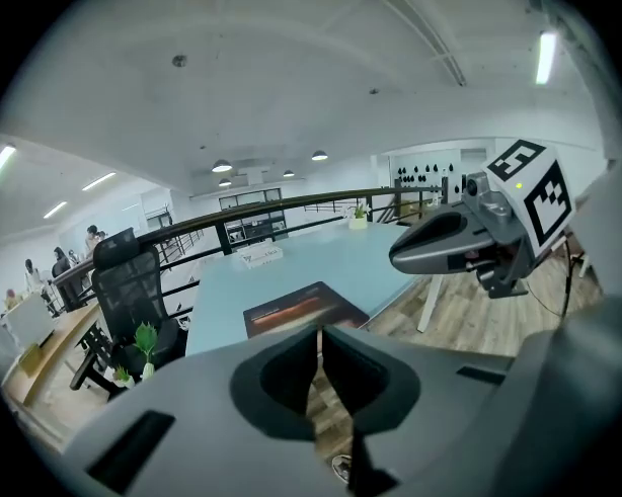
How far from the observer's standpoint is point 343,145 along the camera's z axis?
14.347ft

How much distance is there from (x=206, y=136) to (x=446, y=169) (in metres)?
6.901

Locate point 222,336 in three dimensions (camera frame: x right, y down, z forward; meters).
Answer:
(-0.192, 0.190, 0.276)

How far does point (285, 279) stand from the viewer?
481 mm

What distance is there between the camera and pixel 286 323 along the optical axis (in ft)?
0.990

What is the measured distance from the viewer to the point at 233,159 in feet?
15.625

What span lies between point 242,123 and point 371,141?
3525 mm

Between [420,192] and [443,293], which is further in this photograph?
[420,192]

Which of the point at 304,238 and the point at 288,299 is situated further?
the point at 304,238

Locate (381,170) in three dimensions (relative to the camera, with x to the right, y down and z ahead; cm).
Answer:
(244.3, -274.1, 468.9)

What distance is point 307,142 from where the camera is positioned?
4775 mm

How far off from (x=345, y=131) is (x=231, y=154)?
3770 millimetres

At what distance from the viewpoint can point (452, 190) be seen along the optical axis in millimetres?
3488

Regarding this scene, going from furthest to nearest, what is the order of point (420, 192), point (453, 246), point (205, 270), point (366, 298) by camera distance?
point (420, 192), point (205, 270), point (366, 298), point (453, 246)

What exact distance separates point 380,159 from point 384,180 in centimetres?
76.2

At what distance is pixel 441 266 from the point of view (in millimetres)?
116

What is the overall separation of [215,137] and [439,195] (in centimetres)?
562.2

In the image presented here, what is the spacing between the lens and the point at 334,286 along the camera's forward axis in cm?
40.6

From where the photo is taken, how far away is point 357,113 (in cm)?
326.1

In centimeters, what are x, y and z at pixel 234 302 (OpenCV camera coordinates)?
(-21.7, 15.2, 39.4)

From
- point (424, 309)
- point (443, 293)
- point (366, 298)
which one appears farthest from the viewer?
point (443, 293)

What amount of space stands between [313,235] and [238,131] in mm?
4270

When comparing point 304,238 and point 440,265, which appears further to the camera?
point 304,238
